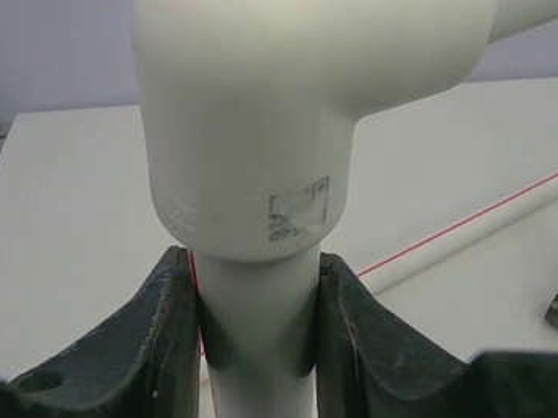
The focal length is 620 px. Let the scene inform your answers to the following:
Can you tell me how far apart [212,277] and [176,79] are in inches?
1.53

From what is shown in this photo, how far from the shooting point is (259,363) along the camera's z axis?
0.12 m

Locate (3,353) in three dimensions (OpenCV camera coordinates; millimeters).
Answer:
(-218, 114, 486)

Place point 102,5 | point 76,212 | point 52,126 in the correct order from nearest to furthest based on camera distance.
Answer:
point 76,212, point 102,5, point 52,126

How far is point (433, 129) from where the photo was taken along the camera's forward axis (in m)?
0.68

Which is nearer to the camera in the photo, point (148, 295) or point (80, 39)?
point (148, 295)

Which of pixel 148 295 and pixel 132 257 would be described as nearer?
pixel 148 295

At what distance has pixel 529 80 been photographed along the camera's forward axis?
74.1 cm

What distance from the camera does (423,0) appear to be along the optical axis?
75 millimetres

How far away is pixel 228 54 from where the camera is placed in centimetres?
6.9

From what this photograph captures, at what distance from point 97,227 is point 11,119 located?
244 millimetres

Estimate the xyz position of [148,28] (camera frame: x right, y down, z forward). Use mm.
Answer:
(-15, -21, 72)

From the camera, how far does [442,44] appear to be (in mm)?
79

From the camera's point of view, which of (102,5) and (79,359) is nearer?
(79,359)

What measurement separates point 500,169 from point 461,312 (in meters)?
0.19

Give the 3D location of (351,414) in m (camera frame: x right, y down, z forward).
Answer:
(0.009, 0.025, 0.077)

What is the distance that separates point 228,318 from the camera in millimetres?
108

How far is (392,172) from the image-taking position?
2.062 ft

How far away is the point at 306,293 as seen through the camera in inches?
4.24

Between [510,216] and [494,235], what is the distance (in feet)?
0.08

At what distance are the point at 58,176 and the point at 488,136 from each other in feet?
1.50

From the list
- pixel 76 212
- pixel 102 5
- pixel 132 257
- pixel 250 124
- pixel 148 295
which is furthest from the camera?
pixel 102 5

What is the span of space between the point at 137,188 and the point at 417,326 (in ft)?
1.00
